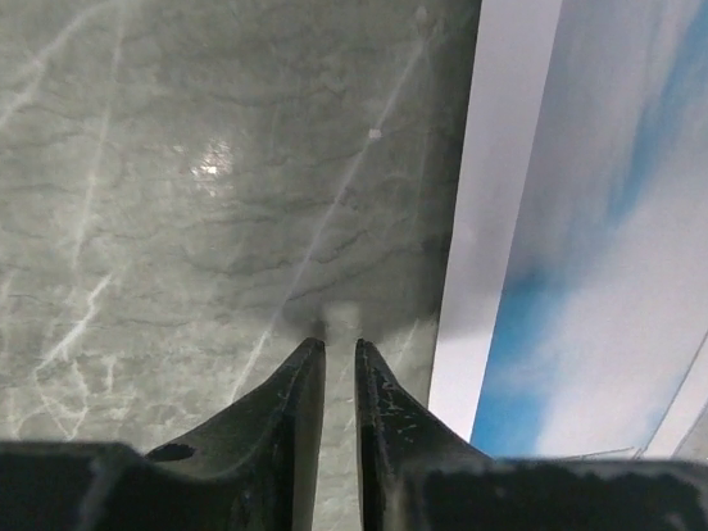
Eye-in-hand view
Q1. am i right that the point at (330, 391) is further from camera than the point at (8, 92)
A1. yes

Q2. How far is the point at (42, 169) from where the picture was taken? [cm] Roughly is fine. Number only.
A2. 12

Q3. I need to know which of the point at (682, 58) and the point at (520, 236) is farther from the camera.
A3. point at (520, 236)

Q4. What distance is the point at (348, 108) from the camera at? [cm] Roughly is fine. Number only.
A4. 12

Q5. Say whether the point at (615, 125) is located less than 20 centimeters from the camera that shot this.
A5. yes

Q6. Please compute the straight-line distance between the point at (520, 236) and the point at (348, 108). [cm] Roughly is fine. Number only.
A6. 5

